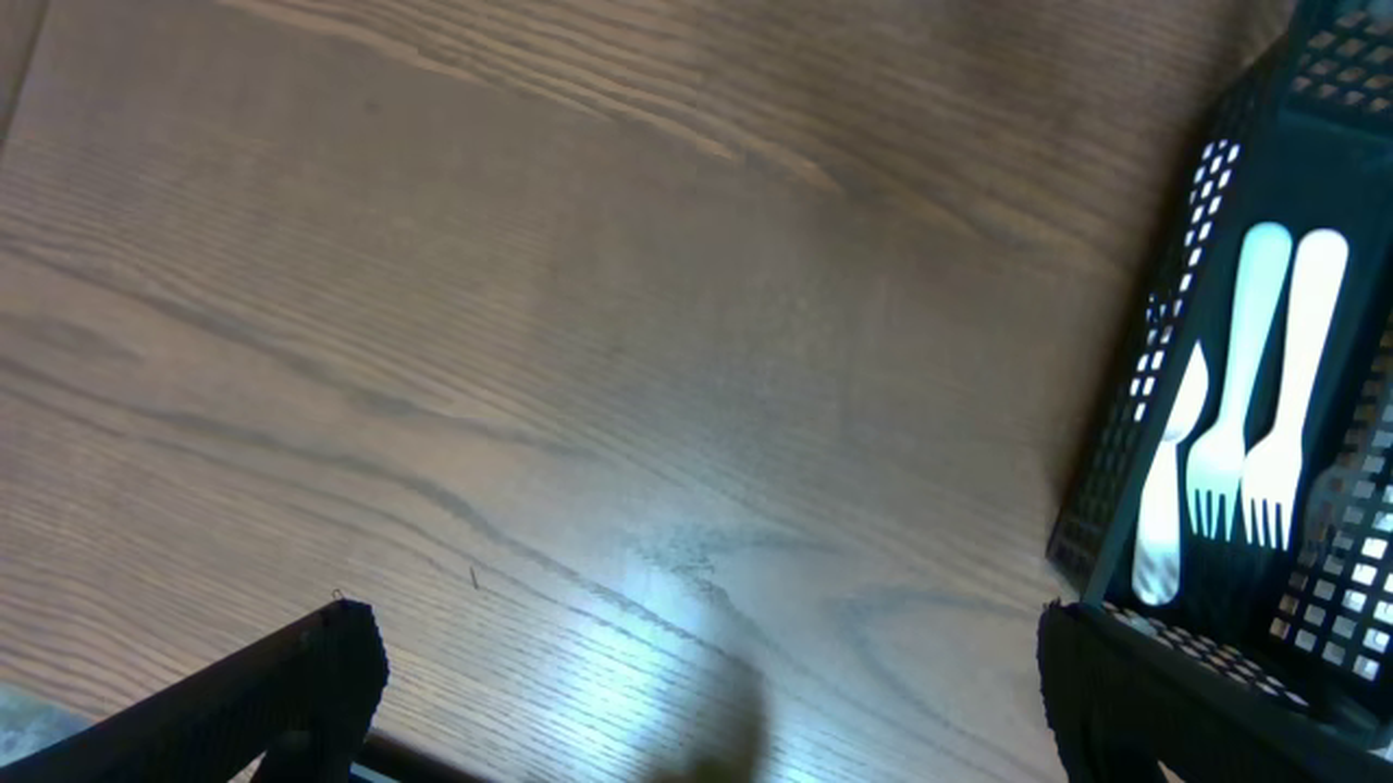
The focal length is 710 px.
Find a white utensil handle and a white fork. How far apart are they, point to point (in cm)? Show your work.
White utensil handle: at (1265, 257), depth ≈ 35.1 cm
White fork: at (1322, 251), depth ≈ 34.9 cm
Gap across the image ≈ 2.7 cm
Depth gap = 35.1 - 34.9 = 0.2 cm
Distance = sqrt(gap across the image^2 + depth gap^2) = sqrt(2.7^2 + 0.2^2) = 2.7 cm
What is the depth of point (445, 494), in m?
0.411
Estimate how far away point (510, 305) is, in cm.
40.6
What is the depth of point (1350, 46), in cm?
30.4
